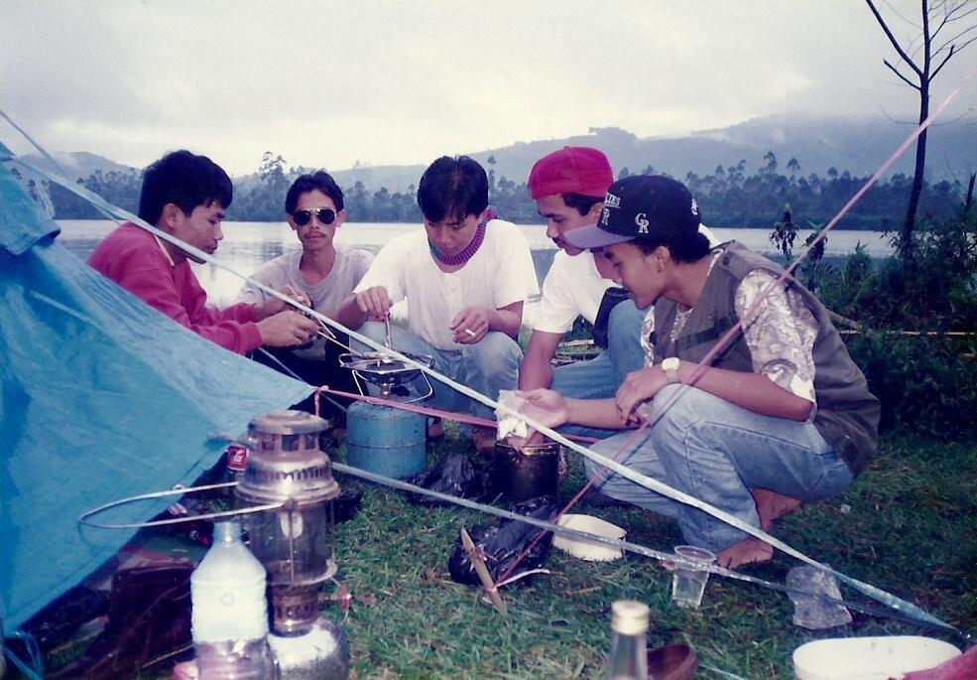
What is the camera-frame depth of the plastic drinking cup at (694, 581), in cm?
247.3
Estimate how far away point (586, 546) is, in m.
2.842
